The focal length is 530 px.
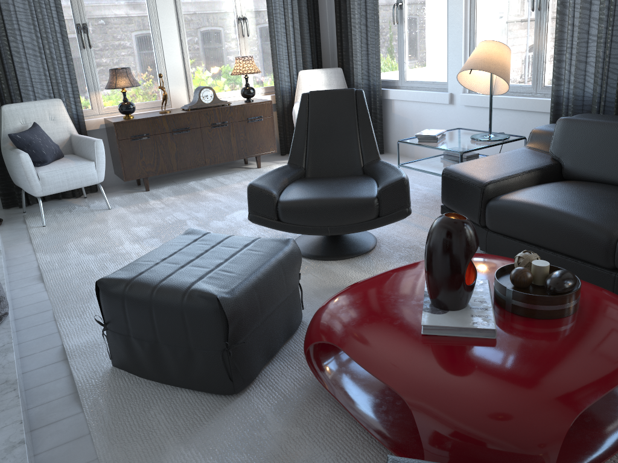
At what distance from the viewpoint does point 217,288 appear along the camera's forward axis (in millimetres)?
1743

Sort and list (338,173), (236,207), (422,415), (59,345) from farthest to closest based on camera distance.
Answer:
(236,207) → (338,173) → (59,345) → (422,415)

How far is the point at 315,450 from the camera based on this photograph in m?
1.52

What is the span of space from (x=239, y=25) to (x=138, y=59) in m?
1.00

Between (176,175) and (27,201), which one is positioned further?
(176,175)

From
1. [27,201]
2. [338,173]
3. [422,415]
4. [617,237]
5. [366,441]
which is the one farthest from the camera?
[27,201]

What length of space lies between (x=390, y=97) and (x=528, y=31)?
1.49 metres

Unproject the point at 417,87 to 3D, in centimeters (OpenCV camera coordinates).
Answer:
(96, -108, 470)

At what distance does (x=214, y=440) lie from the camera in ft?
5.23

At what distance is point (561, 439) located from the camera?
3.87ft

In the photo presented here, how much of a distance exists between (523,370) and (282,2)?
4503 millimetres

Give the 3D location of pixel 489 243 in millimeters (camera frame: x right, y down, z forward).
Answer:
(873, 161, 2592)

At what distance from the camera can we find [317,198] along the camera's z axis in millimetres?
2657

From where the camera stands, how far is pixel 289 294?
6.79 ft

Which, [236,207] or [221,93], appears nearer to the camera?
[236,207]

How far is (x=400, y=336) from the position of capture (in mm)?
1512

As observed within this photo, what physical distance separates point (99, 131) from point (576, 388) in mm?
4272

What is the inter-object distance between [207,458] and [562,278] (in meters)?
1.14

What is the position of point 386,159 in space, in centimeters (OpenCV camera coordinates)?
(72, -47, 493)

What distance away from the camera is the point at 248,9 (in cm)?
506

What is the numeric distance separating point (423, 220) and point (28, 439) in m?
2.36

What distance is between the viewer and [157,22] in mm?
4645

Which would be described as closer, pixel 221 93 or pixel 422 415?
pixel 422 415
